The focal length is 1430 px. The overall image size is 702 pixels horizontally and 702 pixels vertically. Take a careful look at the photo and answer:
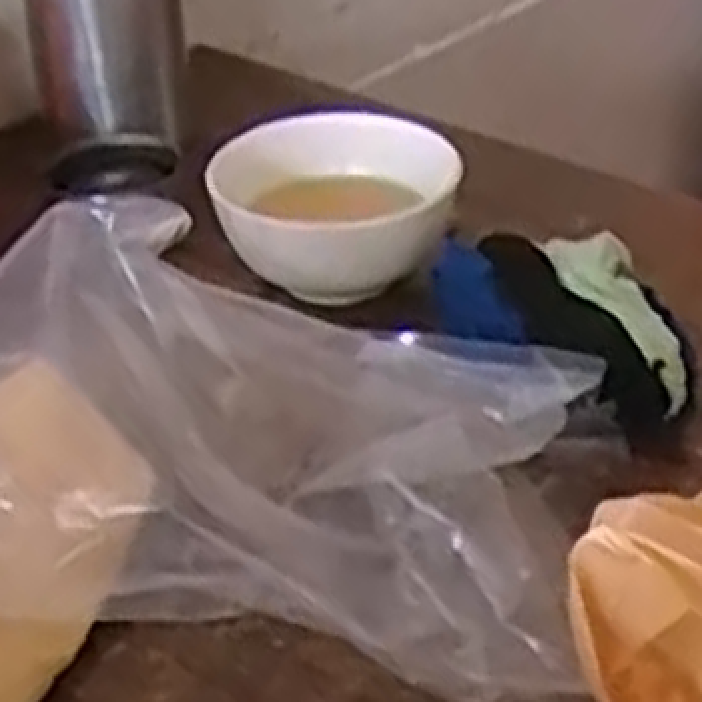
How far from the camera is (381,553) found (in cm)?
44.0

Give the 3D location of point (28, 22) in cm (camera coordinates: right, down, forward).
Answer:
(-16.2, -16.5, 71.9)

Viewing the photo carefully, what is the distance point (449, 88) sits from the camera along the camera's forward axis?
1119mm

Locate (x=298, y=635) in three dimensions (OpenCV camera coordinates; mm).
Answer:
(-17, 92, 458)

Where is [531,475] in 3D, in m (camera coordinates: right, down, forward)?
(0.066, 0.045, 0.519)

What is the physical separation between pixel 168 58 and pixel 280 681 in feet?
1.312

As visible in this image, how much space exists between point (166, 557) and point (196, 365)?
0.079m

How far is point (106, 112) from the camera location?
2.390ft

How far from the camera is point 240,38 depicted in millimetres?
924

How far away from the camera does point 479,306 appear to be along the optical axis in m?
0.570

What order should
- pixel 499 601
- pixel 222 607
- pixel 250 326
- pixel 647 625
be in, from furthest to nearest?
pixel 250 326
pixel 222 607
pixel 499 601
pixel 647 625

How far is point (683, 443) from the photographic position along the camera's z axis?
54.5 centimetres

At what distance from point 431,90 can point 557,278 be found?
57.5cm

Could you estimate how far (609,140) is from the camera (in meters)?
1.322

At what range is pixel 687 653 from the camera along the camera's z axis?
1.341 ft

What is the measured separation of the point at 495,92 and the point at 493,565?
0.812 m

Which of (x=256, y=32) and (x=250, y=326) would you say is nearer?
(x=250, y=326)

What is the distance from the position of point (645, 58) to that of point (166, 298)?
0.915 metres

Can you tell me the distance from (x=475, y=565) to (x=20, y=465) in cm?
15.9

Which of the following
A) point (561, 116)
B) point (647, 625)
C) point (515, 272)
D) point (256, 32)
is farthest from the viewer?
point (561, 116)

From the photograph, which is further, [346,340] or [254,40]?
[254,40]

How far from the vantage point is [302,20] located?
957 millimetres

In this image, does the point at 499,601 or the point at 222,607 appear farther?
the point at 222,607
